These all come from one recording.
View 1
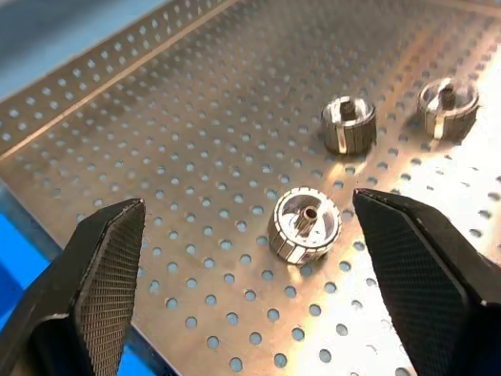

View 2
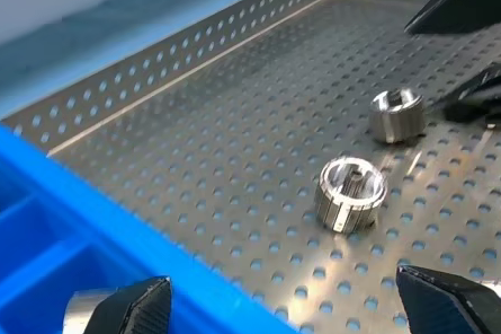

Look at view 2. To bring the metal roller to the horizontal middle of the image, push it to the left.
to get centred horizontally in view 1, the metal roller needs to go left.
